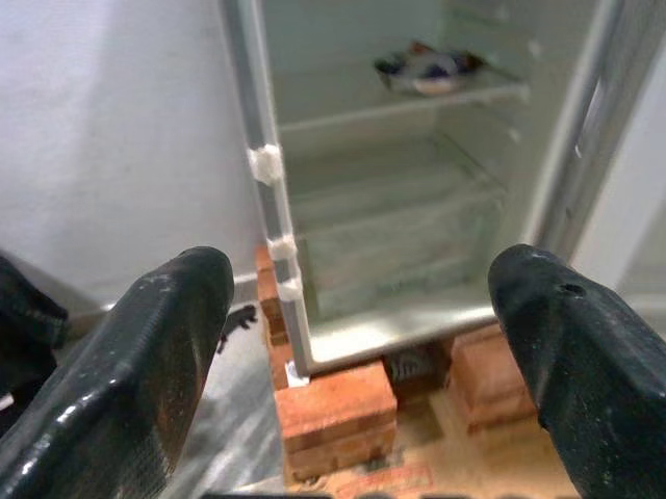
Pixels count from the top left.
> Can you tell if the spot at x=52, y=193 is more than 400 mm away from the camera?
yes
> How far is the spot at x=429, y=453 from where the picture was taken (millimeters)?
About 839 mm from the camera.
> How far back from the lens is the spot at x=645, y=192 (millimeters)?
Depth: 506 mm.
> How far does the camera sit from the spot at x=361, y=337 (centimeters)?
About 77.6 cm.
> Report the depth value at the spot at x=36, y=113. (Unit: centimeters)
It's roughly 77.7 cm from the lens.
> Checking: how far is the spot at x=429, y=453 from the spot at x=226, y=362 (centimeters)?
Around 50.6 cm.
